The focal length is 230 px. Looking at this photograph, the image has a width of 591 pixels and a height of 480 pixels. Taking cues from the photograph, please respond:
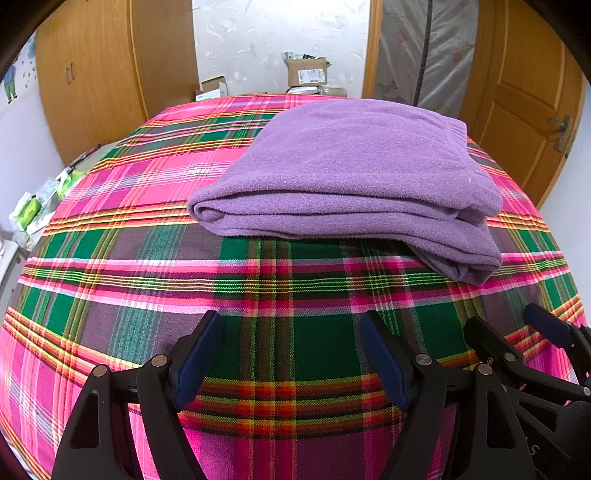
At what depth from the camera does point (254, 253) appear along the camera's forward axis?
15.4 cm

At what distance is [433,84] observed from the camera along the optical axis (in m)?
1.033

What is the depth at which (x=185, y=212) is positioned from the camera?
17.9 centimetres

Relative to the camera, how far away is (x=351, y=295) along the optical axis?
0.136 metres

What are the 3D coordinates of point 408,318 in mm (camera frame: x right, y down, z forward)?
(71, 40, 125)

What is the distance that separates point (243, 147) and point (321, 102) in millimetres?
107

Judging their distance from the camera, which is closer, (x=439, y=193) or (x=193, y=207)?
(x=439, y=193)

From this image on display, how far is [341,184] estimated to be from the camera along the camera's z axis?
0.367 feet

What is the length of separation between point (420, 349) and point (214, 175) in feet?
0.758

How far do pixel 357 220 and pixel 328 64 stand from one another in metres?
1.272

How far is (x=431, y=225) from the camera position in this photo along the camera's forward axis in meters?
0.111

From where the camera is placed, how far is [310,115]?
0.643 feet

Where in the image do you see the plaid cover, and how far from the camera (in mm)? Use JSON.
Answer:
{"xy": [148, 281], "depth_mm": 137}

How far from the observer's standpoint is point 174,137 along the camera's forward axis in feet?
0.954

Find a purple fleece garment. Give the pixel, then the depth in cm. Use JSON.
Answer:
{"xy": [351, 177], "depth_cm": 11.3}

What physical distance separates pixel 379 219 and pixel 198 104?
51.8cm

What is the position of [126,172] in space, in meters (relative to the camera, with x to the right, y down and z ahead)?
(-0.226, -0.109, 0.232)

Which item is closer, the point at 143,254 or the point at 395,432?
the point at 395,432

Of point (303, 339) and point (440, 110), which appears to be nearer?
point (303, 339)
